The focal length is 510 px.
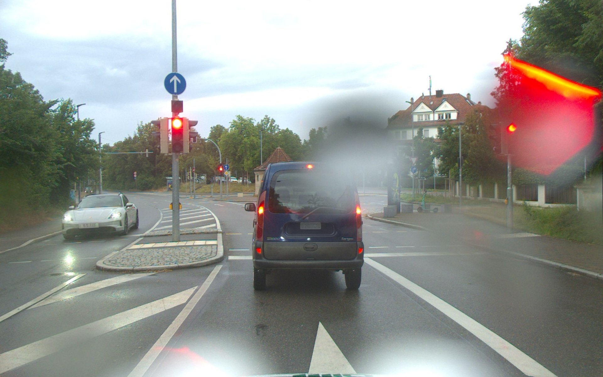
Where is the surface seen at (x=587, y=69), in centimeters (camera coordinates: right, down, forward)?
(829, -326, 1498)

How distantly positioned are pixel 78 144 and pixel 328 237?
35.6m

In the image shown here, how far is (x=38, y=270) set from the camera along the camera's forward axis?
1021cm

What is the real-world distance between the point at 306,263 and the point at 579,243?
844cm

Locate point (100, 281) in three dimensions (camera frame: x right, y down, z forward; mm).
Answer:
(-3421, 1528, 8422)

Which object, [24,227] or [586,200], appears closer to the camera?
[586,200]

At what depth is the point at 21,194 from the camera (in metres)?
22.5

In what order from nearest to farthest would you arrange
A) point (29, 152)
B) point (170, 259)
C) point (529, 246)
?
point (170, 259), point (529, 246), point (29, 152)

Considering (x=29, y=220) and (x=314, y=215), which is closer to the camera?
(x=314, y=215)

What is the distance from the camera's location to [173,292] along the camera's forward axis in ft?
24.4

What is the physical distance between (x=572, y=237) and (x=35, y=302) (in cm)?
1231

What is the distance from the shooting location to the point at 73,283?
851cm

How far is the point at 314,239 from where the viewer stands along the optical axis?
697 centimetres

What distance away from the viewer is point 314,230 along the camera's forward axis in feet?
23.0

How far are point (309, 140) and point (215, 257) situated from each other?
229 ft

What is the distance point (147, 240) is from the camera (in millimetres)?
14608

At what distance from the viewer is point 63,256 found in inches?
475

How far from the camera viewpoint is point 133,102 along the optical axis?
527 inches

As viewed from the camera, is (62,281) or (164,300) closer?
(164,300)

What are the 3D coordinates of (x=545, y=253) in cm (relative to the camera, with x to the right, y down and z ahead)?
(501, 137, 1063)

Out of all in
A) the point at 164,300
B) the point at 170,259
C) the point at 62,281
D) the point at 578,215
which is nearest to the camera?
the point at 164,300

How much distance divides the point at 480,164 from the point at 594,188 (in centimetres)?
2825

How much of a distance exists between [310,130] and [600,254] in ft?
227
